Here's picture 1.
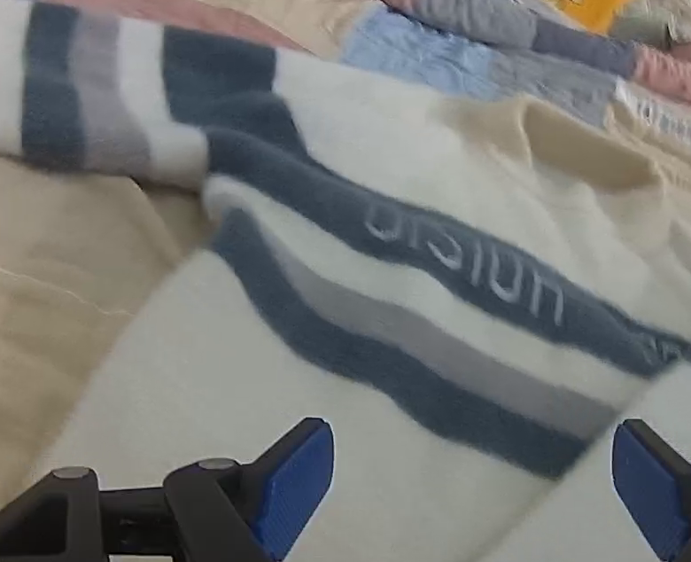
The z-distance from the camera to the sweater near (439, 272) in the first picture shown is 37.1 cm.
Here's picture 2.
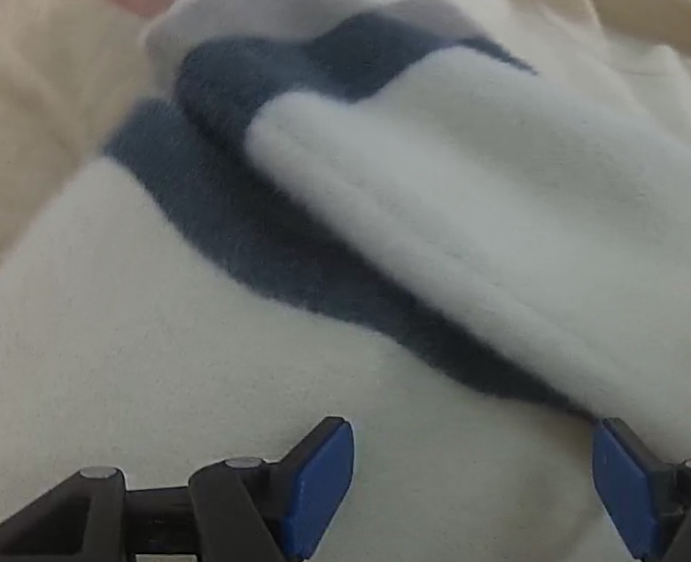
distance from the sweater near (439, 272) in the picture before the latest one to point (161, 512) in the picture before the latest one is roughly 29.0 cm
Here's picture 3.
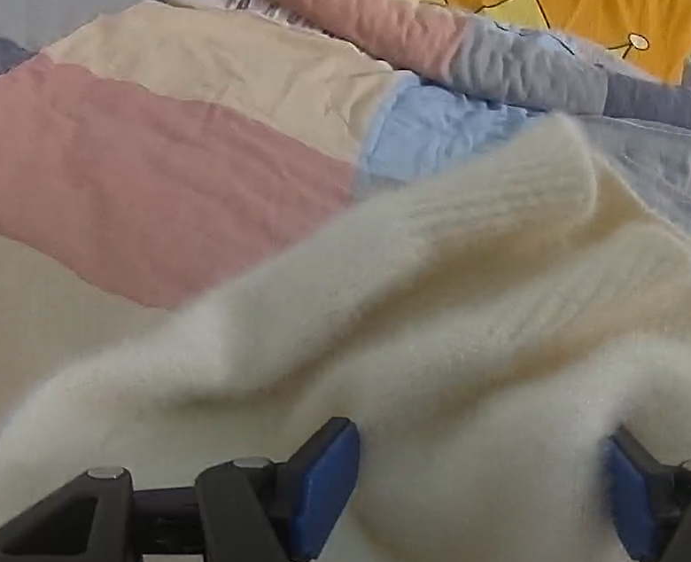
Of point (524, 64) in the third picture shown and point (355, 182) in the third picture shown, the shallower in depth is point (355, 182) in the third picture shown.
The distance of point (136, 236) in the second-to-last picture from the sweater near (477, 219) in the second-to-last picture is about 10.3 cm.
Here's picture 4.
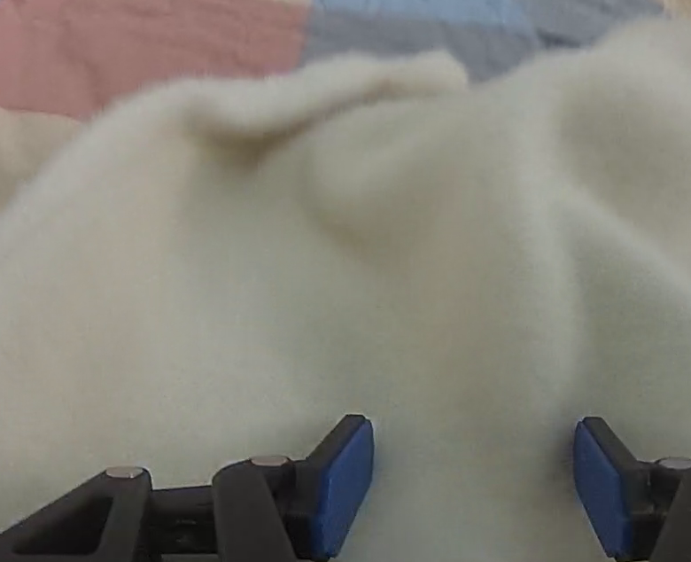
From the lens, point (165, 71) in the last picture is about 36.6 cm away.
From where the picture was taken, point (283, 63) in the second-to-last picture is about 52.6 cm away.
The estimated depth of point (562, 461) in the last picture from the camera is 13.9 cm.
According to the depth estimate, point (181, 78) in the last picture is 36.3 cm from the camera.
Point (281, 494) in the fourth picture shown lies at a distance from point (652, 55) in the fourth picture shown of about 19.7 cm.
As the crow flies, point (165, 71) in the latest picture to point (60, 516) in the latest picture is 32.4 cm.
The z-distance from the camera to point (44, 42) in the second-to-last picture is 43.9 cm.
